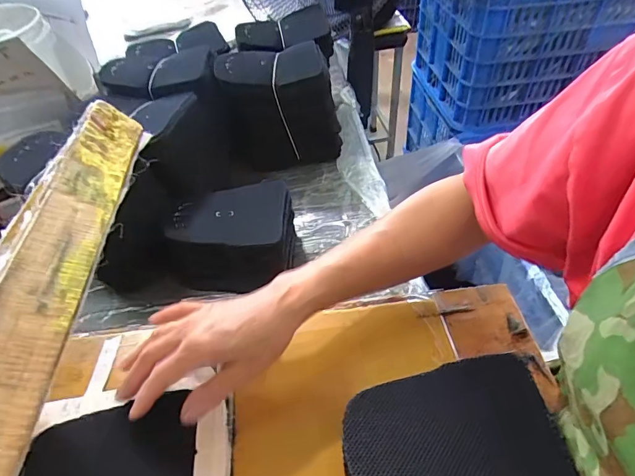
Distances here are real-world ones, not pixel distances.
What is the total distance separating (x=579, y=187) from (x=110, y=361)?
1.322 feet

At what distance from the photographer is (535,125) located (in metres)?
0.302

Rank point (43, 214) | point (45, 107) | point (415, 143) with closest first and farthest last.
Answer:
point (43, 214), point (45, 107), point (415, 143)

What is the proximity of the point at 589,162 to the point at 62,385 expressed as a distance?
44.5 cm

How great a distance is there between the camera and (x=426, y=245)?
37.4 centimetres

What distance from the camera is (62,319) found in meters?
0.165

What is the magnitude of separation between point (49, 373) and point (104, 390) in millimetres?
253

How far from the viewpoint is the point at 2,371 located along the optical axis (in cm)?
14.1

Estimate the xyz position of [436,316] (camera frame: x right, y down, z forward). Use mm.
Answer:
(115, 75, 408)

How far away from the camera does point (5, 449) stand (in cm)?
13.1

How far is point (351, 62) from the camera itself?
0.905 m

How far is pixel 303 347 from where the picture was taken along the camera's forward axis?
0.391 meters

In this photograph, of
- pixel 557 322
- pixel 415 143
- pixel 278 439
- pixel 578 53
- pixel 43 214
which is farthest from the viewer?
pixel 415 143

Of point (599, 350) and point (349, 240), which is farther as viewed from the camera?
point (349, 240)

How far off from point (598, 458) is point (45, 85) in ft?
2.208

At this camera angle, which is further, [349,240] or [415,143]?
[415,143]

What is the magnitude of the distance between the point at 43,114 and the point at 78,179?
1.496 ft

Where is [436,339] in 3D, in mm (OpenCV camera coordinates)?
(110, 94, 393)

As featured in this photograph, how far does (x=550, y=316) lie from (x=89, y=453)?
2.113ft

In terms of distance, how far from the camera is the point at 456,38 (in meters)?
0.948

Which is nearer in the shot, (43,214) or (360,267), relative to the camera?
(43,214)

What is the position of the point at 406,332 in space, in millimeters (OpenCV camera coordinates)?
(84, 90, 401)

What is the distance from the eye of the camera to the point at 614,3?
82.6 cm
